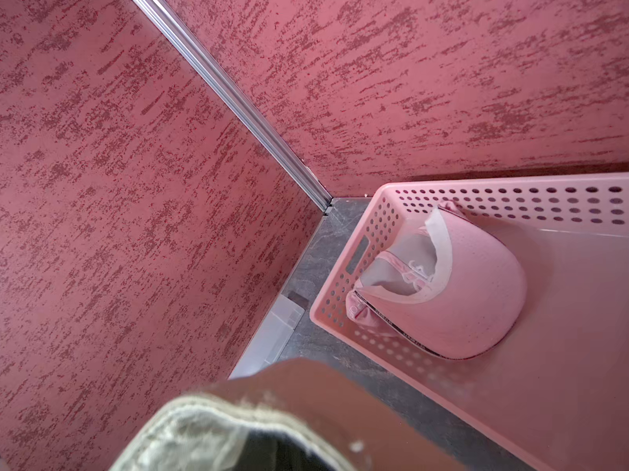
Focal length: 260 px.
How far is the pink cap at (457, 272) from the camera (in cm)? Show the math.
Real size ≈ 15.9 cm
Endpoints: (406, 338), (489, 233)
Apparent size = √((489 − 406)² + (338 − 233)²) = 134 px
Depth = focal length × real size ÷ apparent size = 260 × 15.9 ÷ 134 = 30.9 cm
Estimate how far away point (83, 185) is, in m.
0.476
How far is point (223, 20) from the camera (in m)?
0.455
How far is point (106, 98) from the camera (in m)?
0.483
